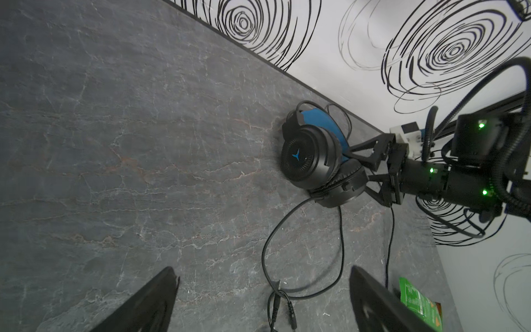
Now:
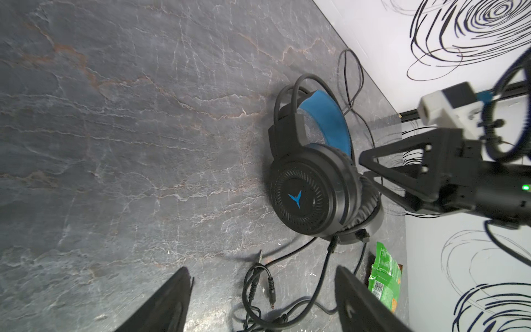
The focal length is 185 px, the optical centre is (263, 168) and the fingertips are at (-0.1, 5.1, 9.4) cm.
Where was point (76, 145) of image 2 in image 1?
[130, 216]
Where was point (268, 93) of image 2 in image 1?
[261, 155]
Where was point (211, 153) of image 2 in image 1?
[218, 209]
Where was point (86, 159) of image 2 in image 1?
[135, 225]
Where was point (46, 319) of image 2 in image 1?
out of view
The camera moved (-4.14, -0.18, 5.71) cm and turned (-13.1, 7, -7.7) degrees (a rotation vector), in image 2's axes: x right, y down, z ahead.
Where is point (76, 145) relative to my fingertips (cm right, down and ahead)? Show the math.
Same point in image 1: (130, 216)
Lens distortion: small
Without the rotation = (130, 216) rotated by (13.1, -7, 7.7) degrees = (93, 154)
Shift in x = 93 − 76 = 17 px
Pixels from centre = 93 − 263 = -170 px
Depth = (focal length × move right − pixels from centre × move ahead) ÷ shift = (185 × (-4.14) − (-170) × 5.71) ÷ 17 = (-765.9 − (-970.7)) ÷ 17 = 204.8 ÷ 17 = 12.0 cm
Right of the camera = (x − centre x) × depth ÷ focal length = (76 − 263) × 12.0 ÷ 185 = -12.1 cm
Down from the camera = (y − centre y) × depth ÷ focal length = (145 − 168) × 12.0 ÷ 185 = -1.5 cm
From the fingertips = (right, down, depth) − fingertips = (-12.1, -1.5, 12.0) − (-0.1, 5.1, 9.4) = (-12.0, -6.6, 2.6) cm
If I closed now, would that point be between the fingertips? no
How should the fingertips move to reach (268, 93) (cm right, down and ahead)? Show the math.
Same point in image 1: (261, 155)
Lens distortion: small
Without the rotation = (261, 155) rotated by (13.1, -7, 7.7) degrees = (242, 109)
Shift in x = 242 − 268 = -26 px
Pixels from centre = 242 − 263 = -21 px
Depth = (focal length × move right − pixels from centre × move ahead) ÷ shift = (185 × (-4.14) − (-21) × 5.71) ÷ (-26) = (-765.9 − (-119.91)) ÷ (-26) = -645.99 ÷ (-26) = 24.8 cm
Right of the camera ≈ 0.6 cm
Down from the camera ≈ -9.4 cm
From the fingertips = (right, down, depth) − fingertips = (0.6, -9.4, 24.8) − (-0.1, 5.1, 9.4) = (0.7, -14.5, 15.4) cm
If I closed now, would that point be between the fingertips? no
